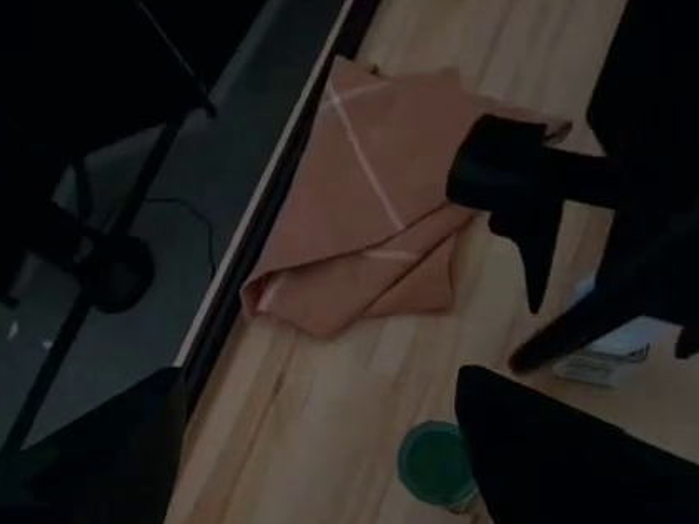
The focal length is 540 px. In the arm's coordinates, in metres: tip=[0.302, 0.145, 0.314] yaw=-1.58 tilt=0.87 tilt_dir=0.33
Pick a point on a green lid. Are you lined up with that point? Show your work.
Green lid: pixel (438, 468)
Spot straight below the gripper: (444, 500)
Gap right in the image ≈ -0.001 m
Gap up in the image ≈ 0.016 m
Image right, in the arm's axes = (cos(yaw), sin(yaw)) = (cos(-1.58), sin(-1.58)) = (-0.009, -1.000)
Image up, in the arm's axes = (-sin(yaw), cos(yaw)) = (1.000, -0.009)
Move = gap right × image right + gap up × image up = -0.001 × (-0.009, -1.000) + 0.016 × (1.000, -0.009) = (0.016, 0.001) m
New position = tip + move = (0.302, 0.145) + (0.016, 0.001) = (0.318, 0.146) m
Length of the move = √(0.016² + 0.001²) = 0.016 m
Lined up (within 0.02 m)? 0.016 < 0.02, so yes
